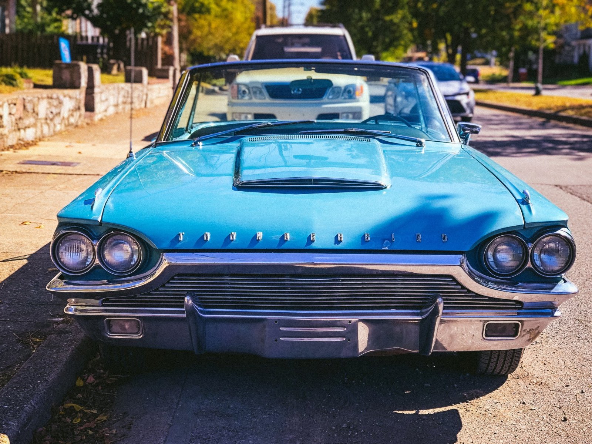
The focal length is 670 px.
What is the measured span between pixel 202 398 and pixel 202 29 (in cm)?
4300

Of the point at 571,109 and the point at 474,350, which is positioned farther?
the point at 571,109

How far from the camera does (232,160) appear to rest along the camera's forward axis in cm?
327

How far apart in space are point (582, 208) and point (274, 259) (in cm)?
539

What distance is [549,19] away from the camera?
29.3 m

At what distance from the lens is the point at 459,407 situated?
2.96 m

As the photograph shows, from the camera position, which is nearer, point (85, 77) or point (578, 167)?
point (578, 167)

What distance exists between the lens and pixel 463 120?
1446 cm

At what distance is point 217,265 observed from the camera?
253cm

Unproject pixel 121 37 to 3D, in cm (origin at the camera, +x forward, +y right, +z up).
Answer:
(2352, -613, 649)

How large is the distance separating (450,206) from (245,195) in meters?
0.85

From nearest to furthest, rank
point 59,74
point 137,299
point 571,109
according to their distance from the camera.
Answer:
point 137,299 < point 59,74 < point 571,109

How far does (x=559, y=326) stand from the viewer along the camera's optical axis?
12.9 feet

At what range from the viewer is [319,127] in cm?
383

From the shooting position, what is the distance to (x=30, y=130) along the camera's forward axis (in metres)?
10.1

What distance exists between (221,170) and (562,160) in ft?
27.8

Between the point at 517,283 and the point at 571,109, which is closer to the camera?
the point at 517,283

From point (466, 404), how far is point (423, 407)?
197 mm

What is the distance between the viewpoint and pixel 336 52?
9961 mm

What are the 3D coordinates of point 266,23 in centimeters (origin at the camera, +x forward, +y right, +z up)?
(4225, -184, 1258)

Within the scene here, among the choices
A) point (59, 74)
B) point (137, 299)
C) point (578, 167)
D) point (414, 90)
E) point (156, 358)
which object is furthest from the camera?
point (59, 74)

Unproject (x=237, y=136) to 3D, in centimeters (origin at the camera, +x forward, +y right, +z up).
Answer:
(376, -33, 48)

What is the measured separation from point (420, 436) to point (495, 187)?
1.12 m
